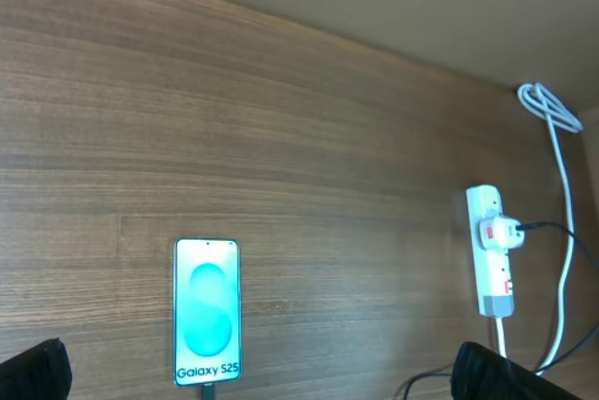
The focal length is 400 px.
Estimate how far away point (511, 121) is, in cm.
73.7
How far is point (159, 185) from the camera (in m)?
0.413
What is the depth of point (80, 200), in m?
0.376
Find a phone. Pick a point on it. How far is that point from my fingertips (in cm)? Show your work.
Where the fingertips would meet: pixel (263, 361), depth ≈ 9.5 cm
Phone: pixel (208, 303), depth ≈ 40.9 cm
Ahead = object depth − fingertip depth = 40.9 − 9.5 = 31.4 cm
Right of the fingertips ≈ -6.0 cm
Down from the fingertips ≈ 5.1 cm
Distance = √(ahead² + right² + down²) = √(31.4² + (-6.0)² + 5.1²) = 32.4 cm
